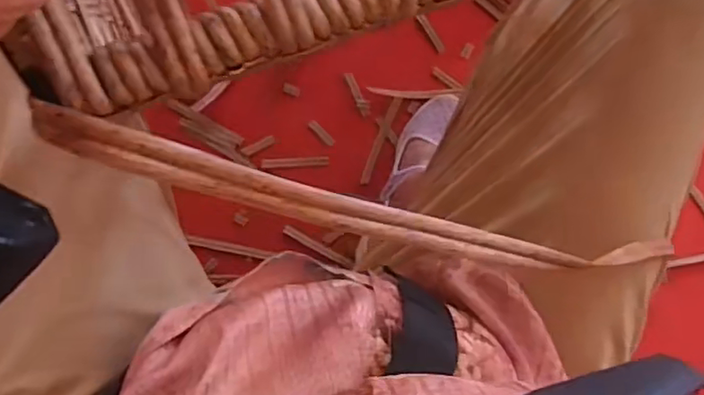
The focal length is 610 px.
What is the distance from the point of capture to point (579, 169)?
1.231 ft

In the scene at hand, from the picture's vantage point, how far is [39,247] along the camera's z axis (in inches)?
8.04

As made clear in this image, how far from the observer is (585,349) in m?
0.380

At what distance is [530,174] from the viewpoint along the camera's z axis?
38.4cm

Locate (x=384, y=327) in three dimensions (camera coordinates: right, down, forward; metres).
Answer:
(0.017, 0.066, 0.310)

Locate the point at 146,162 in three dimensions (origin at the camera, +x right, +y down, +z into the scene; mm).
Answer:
(-58, -10, 173)

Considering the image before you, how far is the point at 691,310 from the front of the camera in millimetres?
871

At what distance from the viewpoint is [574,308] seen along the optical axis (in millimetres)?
378

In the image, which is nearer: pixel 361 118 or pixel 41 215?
pixel 41 215

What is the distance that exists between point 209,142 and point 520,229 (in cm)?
47.7

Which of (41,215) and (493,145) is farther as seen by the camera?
(493,145)

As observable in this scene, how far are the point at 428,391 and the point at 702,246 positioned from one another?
0.782 m

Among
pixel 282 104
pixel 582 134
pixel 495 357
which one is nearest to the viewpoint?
pixel 495 357

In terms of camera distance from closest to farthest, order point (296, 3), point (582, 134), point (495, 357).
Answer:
point (296, 3)
point (495, 357)
point (582, 134)

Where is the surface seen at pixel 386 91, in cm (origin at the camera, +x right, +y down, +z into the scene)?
(4.5, -13.9, 79.9)

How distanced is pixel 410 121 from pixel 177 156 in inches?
25.00

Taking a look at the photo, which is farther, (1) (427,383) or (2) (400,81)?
(2) (400,81)

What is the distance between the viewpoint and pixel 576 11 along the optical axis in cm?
39.1

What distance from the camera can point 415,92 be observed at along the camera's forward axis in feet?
2.627

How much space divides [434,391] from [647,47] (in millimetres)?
257

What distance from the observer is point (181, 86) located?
0.664 feet

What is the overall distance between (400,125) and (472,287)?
44.7 cm

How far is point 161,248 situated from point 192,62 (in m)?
0.209
